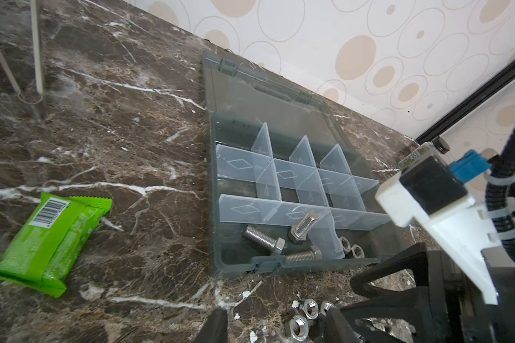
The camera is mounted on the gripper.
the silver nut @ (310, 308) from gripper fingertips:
7.8 inches
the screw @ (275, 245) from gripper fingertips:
6.7 inches
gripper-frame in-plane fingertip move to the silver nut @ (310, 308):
right: 1.8 inches and down: 5.8 inches
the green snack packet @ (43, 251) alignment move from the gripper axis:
left: 6.9 inches and down: 0.9 inches
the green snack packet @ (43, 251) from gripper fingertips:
7.5 inches
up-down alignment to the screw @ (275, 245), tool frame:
down: 3.1 inches
